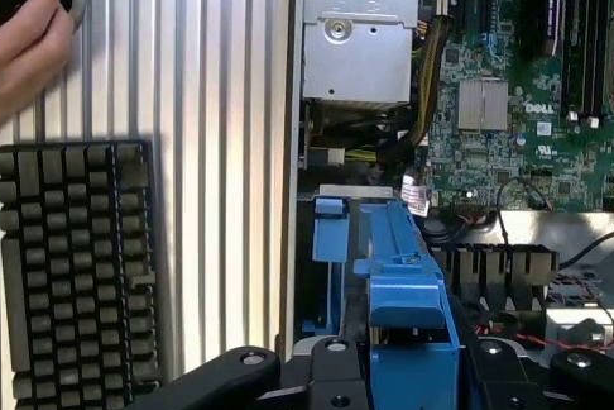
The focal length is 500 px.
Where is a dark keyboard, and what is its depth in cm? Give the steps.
Pixel: (75, 201)
Edges: (7, 300), (156, 293)
Apparent size = sqrt((156 - 7)^2 + (300 - 293)^2) = 149 px
True size: about 12.0 cm
Depth = focal length * true size / apparent size = 500 * 12.0 / 149 = 40.3 cm
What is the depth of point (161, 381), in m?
0.444
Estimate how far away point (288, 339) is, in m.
0.291
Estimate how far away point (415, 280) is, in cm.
13.0
